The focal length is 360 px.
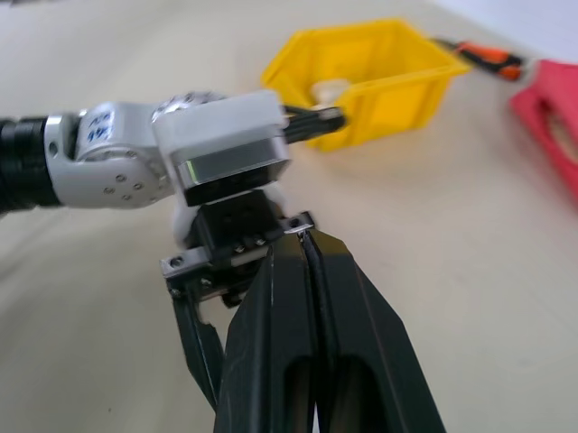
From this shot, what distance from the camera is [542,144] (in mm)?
396

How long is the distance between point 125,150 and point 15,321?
0.504 feet

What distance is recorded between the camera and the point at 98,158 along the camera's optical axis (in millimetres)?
201

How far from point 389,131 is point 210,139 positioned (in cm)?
29.2

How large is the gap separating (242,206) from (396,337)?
125 mm

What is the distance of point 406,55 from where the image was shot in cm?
42.7

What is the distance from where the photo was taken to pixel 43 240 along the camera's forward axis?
0.279m

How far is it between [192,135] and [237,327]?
10.0 centimetres

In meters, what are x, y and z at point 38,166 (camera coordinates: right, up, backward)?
(-0.139, 0.028, -0.201)

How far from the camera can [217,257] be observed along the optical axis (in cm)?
16.8

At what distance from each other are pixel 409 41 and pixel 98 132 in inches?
14.66

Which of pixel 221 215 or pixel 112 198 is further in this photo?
pixel 112 198

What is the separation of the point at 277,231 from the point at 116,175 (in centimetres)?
10.3

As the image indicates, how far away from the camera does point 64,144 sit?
0.203 meters

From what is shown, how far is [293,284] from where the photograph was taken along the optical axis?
0.067m

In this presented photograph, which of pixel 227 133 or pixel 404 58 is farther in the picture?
pixel 404 58

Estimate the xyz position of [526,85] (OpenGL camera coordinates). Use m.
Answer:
(0.328, 0.176, -0.480)

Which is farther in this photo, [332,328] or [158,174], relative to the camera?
[158,174]

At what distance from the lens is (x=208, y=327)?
16.5cm

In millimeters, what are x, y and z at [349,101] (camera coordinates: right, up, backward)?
(60, 104, -326)

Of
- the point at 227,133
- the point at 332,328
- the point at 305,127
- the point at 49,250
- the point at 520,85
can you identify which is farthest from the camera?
the point at 520,85

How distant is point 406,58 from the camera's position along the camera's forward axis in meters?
0.428

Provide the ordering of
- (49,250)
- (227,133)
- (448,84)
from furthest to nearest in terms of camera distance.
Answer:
(448,84) → (49,250) → (227,133)
